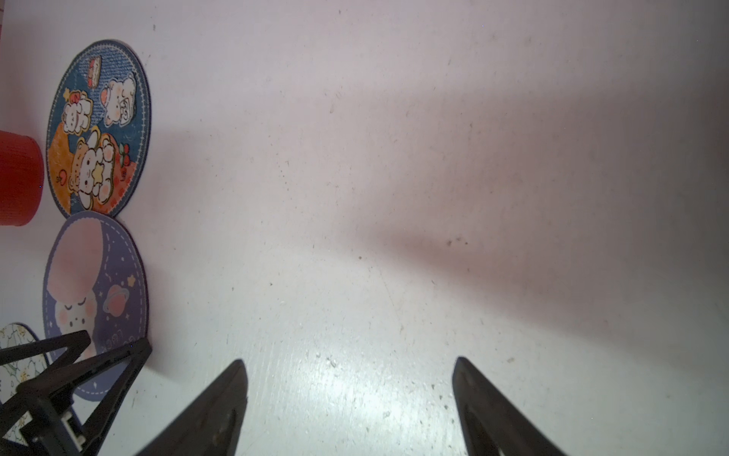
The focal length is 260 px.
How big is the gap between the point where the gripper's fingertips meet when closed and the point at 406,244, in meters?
0.078

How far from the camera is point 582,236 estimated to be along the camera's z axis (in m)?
0.125

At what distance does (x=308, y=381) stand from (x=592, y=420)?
15.2cm

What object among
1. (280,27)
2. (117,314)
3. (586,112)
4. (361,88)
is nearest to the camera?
(586,112)

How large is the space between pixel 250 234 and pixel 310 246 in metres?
0.052

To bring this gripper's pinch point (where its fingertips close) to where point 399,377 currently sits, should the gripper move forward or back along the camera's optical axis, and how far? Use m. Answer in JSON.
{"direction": "forward", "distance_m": 0.057}

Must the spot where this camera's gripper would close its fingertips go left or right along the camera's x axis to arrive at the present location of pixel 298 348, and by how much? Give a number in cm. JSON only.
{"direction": "left", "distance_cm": 3.8}

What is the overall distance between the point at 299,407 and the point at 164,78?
0.286m

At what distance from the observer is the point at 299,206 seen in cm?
18.0

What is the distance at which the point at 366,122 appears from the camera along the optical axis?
0.166m

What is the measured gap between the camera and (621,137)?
122 millimetres

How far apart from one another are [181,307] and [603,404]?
27.9 centimetres

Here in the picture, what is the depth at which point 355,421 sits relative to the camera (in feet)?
0.523

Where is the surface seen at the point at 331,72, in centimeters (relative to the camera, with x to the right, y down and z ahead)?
(-1.5, -10.0, 17.7)

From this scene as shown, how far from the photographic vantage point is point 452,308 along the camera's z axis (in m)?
0.143

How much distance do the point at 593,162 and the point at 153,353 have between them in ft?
1.107

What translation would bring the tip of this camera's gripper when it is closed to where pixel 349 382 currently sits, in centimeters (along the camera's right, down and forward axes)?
(-0.3, 4.1, 6.7)

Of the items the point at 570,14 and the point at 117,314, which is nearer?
the point at 570,14

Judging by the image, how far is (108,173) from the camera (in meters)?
0.258

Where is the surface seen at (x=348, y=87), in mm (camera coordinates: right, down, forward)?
(-3, -88, 172)

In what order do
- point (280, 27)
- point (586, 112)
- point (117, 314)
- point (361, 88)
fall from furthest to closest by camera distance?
point (117, 314)
point (280, 27)
point (361, 88)
point (586, 112)

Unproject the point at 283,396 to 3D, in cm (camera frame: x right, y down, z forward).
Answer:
(-4.8, 10.9, 17.8)

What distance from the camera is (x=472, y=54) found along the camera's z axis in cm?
14.6

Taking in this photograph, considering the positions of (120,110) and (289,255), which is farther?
(120,110)

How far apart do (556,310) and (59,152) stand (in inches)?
18.98

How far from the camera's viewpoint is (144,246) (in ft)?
0.777

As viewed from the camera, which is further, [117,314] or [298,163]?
[117,314]
